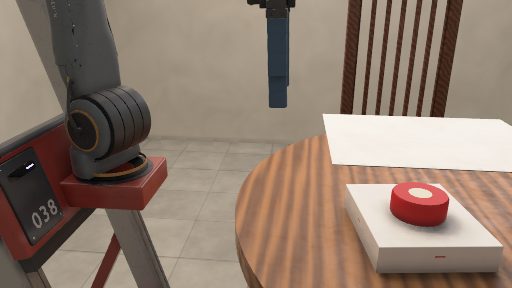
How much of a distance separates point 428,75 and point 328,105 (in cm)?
85.0

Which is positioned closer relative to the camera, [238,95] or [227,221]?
[227,221]

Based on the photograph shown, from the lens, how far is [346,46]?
7.691 feet

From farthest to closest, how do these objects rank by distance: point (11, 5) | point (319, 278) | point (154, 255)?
point (11, 5) > point (154, 255) > point (319, 278)

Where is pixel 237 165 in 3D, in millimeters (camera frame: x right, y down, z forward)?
(-147, 171, 3276)

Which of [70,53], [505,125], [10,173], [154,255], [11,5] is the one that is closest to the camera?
[10,173]

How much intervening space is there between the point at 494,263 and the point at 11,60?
115.78 inches

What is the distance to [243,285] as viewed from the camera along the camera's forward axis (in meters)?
1.92

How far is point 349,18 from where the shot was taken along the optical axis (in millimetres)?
2291

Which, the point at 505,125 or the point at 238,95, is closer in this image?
the point at 505,125

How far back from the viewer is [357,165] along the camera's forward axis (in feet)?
4.28

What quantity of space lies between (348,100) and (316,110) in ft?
3.85

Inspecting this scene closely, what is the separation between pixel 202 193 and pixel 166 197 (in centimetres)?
24.0

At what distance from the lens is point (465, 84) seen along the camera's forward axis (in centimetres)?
342.1

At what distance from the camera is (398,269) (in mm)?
798

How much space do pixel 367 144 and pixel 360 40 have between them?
212.9cm

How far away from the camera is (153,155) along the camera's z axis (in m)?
3.47

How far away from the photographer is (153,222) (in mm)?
2447

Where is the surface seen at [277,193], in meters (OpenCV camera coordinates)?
(0.058, 0.135, 1.123)

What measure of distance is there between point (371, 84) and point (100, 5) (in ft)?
9.95

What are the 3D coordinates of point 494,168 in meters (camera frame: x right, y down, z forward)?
(0.743, 0.076, 1.286)

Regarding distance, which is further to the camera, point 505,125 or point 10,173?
point 505,125

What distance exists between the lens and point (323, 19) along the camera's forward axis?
3.36 m
